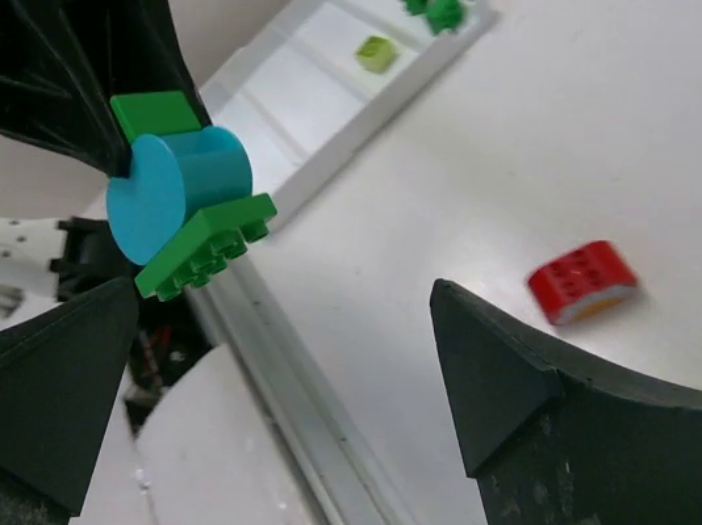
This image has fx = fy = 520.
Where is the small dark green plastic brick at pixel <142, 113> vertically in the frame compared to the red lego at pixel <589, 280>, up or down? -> up
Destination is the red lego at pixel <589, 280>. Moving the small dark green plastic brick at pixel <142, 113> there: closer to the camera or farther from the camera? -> farther
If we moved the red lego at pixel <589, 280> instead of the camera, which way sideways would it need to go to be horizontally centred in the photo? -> left
